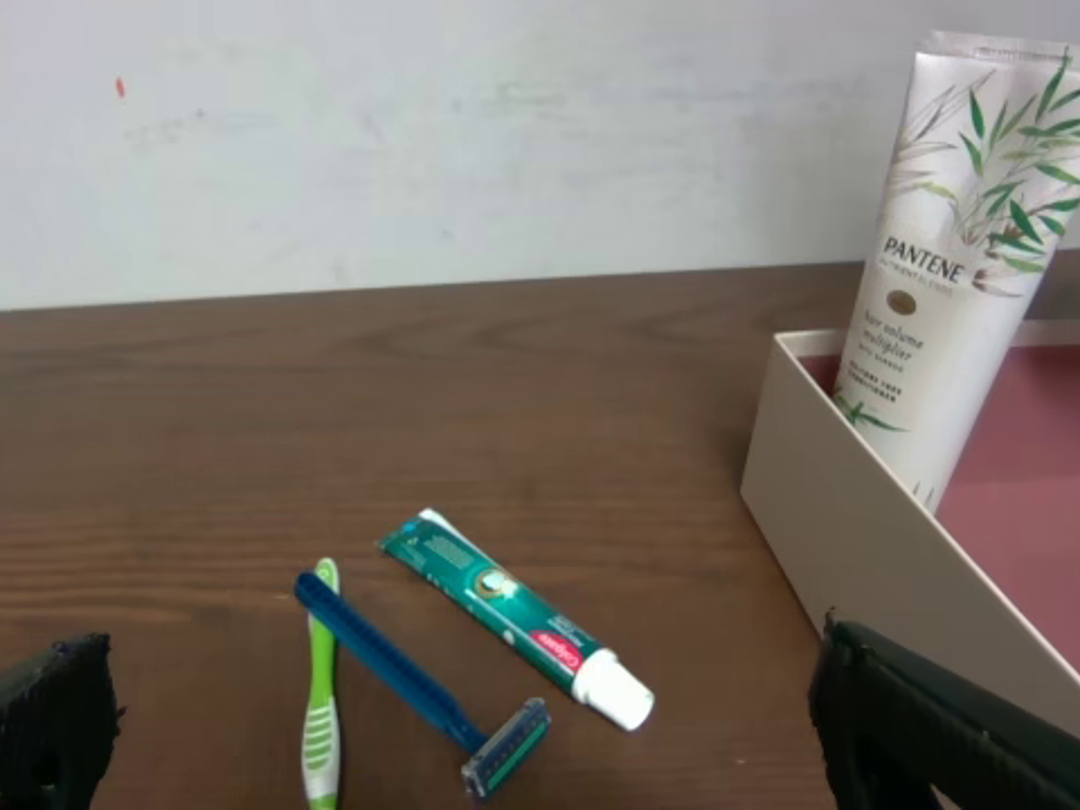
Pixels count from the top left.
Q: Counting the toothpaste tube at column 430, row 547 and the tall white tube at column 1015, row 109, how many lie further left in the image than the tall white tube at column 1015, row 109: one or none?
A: One.
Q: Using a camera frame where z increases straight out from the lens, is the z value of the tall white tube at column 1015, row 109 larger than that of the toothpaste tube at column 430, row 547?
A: No.
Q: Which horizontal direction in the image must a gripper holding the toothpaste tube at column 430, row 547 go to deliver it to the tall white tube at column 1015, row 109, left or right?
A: Right.
